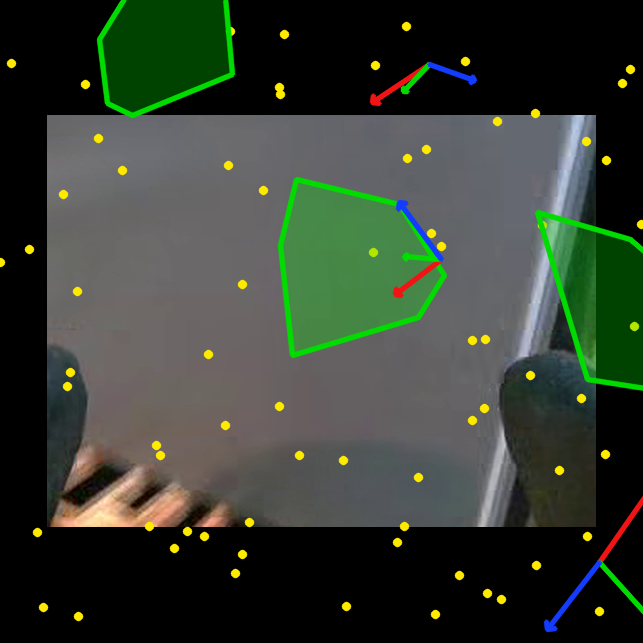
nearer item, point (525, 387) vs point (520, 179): point (525, 387)
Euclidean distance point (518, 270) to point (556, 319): 2.5 centimetres
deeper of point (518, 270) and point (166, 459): point (166, 459)
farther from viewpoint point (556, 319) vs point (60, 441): point (556, 319)
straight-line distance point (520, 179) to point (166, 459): 26.6 centimetres
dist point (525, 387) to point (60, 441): 6.5 centimetres
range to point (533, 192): 28.2 centimetres
